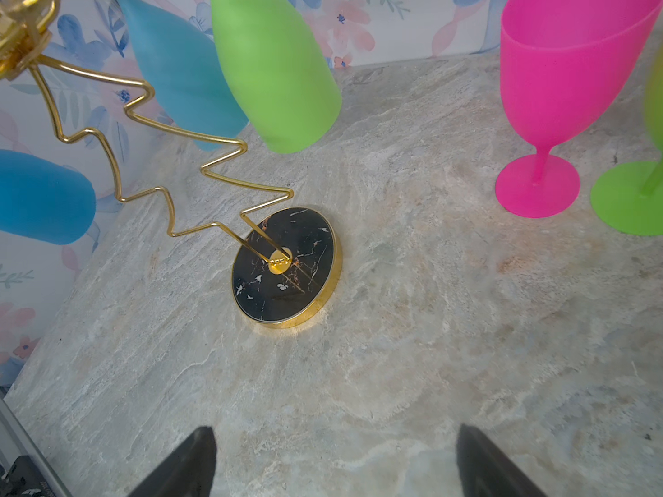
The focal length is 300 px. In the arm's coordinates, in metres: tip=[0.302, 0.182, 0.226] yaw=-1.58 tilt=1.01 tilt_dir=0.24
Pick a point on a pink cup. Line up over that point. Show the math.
Pink cup: pixel (561, 104)
Spot straight below the gripper: (421, 442)
Gap right in the picture: about 0.135 m
Gap up in the picture: about 0.184 m
Picture right, in the arm's axes = (cos(yaw), sin(yaw)) = (cos(-1.58), sin(-1.58)) = (-0.009, -1.000)
Picture up, in the arm's axes = (-sin(yaw), cos(yaw)) = (1.000, -0.009)
Move = gap right * picture right + gap up * picture up = 0.135 * (-0.009, -1.000) + 0.184 * (1.000, -0.009) = (0.183, -0.137) m
Goal = tip + move = (0.302, 0.182) + (0.183, -0.137) = (0.485, 0.045) m
Distance to move = sqrt(0.183^2 + (-0.137)^2) = 0.229 m
Lined up to begin with (within 0.02 m)? 0.229 >= 0.02, so no
